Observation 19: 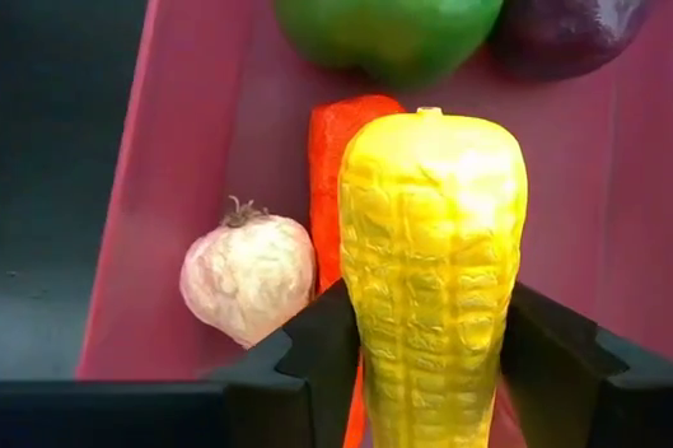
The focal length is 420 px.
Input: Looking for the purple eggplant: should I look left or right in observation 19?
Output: right
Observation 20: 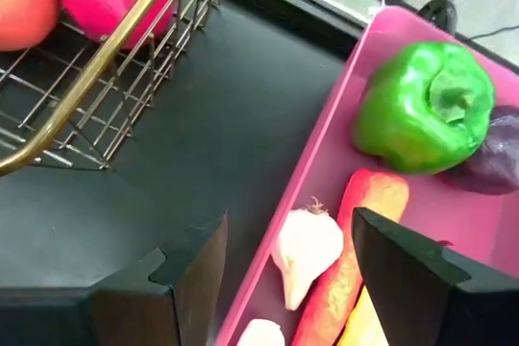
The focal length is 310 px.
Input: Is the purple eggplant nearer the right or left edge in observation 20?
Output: right
